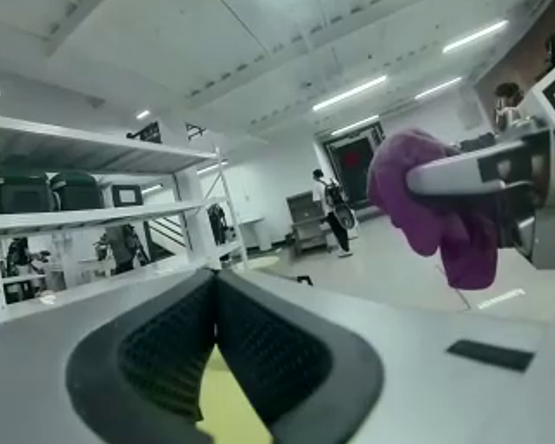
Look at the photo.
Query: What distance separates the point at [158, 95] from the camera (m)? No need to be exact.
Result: 2.4 m
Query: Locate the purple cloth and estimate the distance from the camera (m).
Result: [429, 211], 0.2 m
